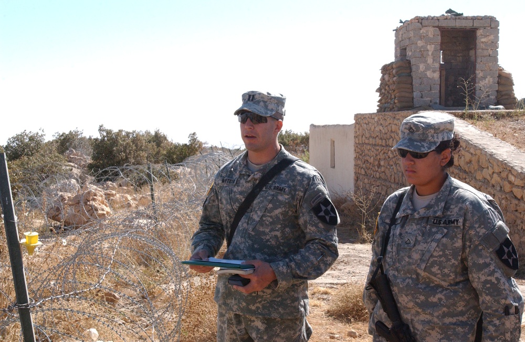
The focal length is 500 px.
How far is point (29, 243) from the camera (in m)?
2.47
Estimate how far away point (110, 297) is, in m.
4.99
